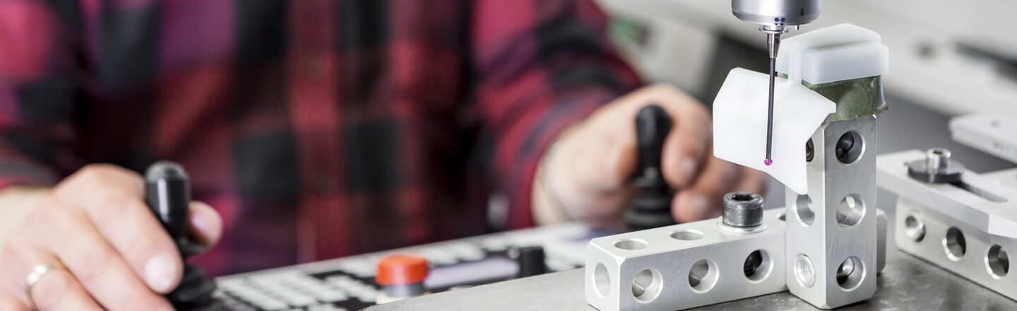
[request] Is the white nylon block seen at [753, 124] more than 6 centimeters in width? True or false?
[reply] False.
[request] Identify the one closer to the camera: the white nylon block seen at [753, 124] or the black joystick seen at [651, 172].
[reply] white nylon block
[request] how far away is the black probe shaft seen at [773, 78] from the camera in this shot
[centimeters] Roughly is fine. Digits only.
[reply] 60
